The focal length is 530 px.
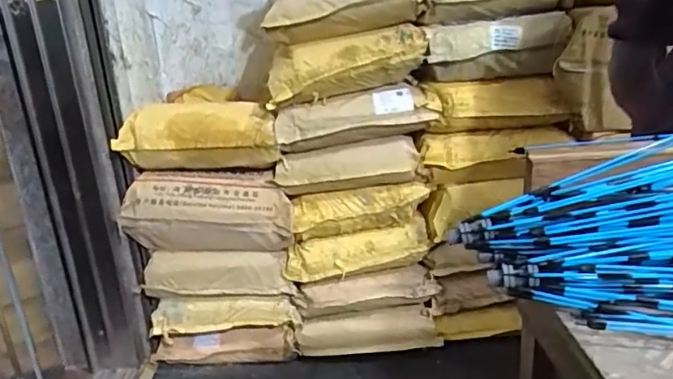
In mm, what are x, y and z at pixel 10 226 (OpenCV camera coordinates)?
(-795, 90, 1270)

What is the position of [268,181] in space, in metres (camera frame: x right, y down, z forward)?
(-0.184, -0.021, 1.425)

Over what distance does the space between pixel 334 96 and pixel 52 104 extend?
2.327 ft

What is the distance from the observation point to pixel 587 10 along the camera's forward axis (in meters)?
1.41

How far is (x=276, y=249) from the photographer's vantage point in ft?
4.78

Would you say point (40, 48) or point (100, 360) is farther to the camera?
point (100, 360)

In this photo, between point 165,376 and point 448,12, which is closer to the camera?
point 448,12

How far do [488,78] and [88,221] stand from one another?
1.15 meters

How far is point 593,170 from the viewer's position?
449mm

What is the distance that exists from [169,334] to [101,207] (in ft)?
1.28

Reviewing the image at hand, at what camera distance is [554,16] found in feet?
4.80

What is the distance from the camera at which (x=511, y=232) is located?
1.412 ft

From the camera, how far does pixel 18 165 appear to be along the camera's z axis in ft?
4.47

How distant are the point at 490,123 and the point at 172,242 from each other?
934mm

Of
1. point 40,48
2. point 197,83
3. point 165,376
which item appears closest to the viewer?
point 40,48

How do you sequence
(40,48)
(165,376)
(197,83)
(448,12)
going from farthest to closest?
1. (197,83)
2. (165,376)
3. (448,12)
4. (40,48)

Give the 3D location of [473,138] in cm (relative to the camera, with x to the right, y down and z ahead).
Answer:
(36.9, -13.9, 142.1)

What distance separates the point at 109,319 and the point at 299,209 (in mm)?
642

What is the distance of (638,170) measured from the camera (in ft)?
1.39

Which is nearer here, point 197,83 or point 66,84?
point 66,84

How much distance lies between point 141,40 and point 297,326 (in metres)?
0.98

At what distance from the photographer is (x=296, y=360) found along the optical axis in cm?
154.3

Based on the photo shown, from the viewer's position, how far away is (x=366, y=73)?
135.3 centimetres
